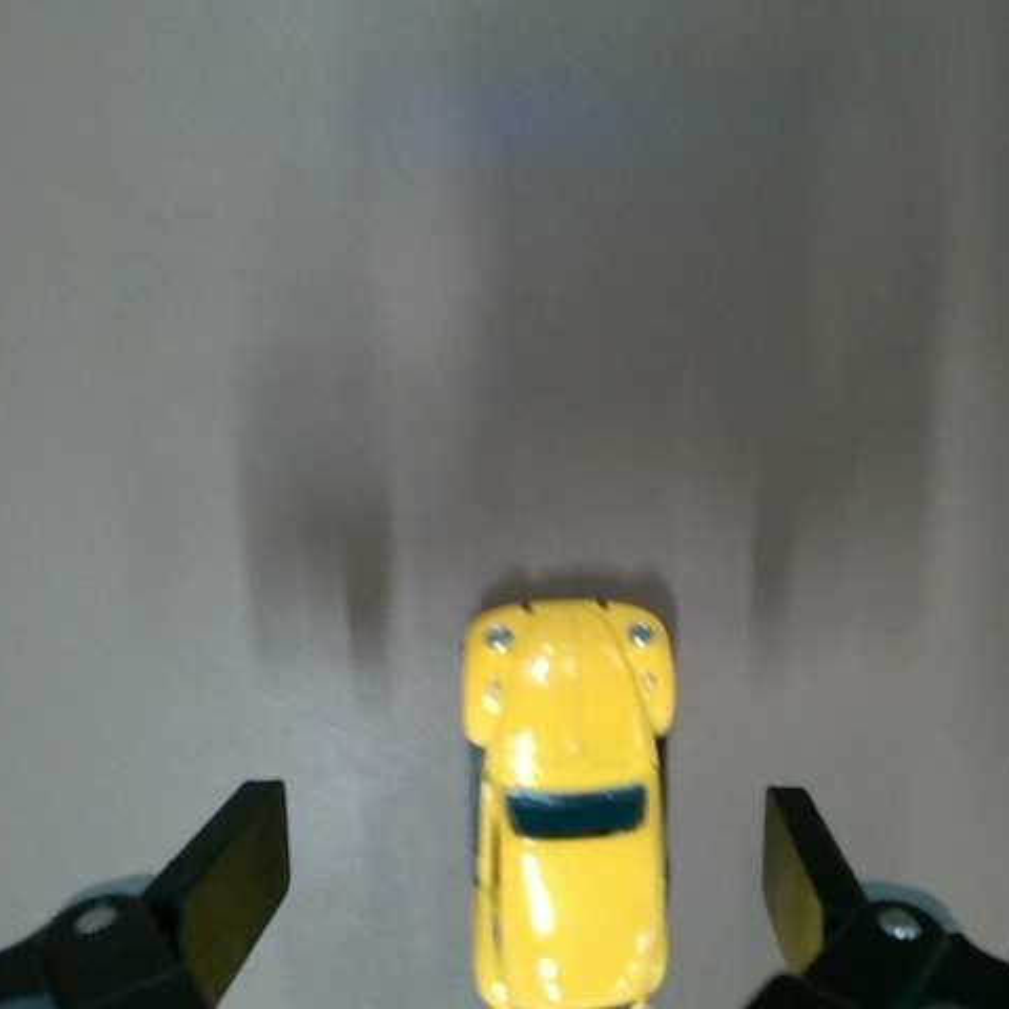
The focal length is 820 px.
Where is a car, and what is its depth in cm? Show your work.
Location: (564, 833)
Endpoints: (471, 804), (665, 804)
Apparent size = 665 - 471 = 194 px
True size ≈ 4.2 cm
Depth = focal length * true size / apparent size = 820 * 4.2 / 194 = 17.8 cm
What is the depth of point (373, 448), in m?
0.18
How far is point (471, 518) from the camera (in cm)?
18.9
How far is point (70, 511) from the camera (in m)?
0.18
